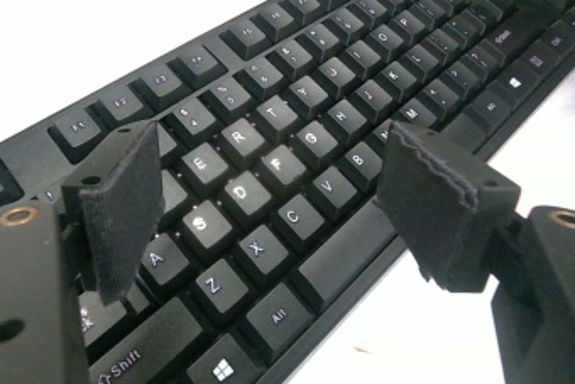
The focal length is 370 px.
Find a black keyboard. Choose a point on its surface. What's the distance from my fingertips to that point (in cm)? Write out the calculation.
Where the fingertips would meet: pixel (263, 164), depth ≈ 10.8 cm
Black keyboard: pixel (274, 98), depth ≈ 15.4 cm
Forward = object depth - fingertip depth = 15.4 - 10.8 = 4.6 cm
Right of the fingertips ≈ 0.7 cm
Down from the fingertips ≈ -3.0 cm
Distance = √(forward² + right² + down²) = √(4.6² + 0.7² + (-3.0)²) = 5.5 cm
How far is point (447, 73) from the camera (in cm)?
17.5
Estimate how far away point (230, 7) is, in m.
0.206
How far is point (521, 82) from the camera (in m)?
0.180
